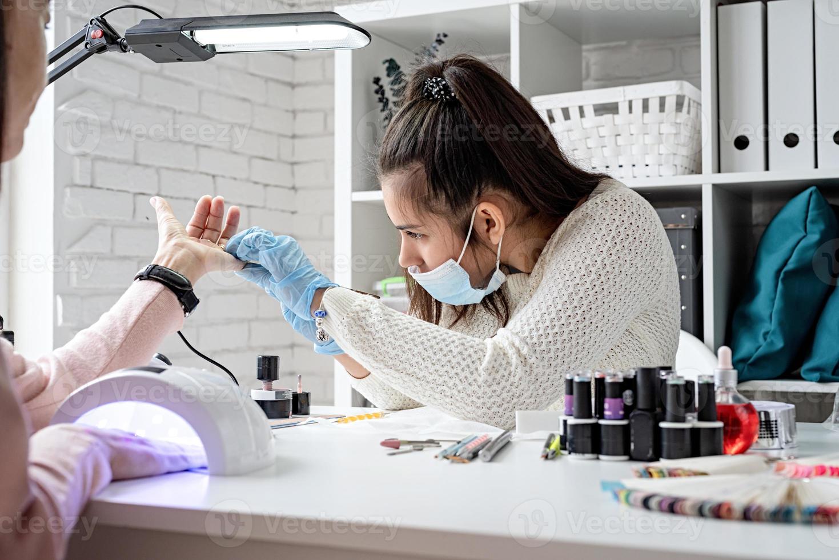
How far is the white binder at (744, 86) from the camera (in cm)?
178.5
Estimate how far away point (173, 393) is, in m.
0.73
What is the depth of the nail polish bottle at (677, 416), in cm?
75.9
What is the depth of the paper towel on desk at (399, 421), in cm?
103.8
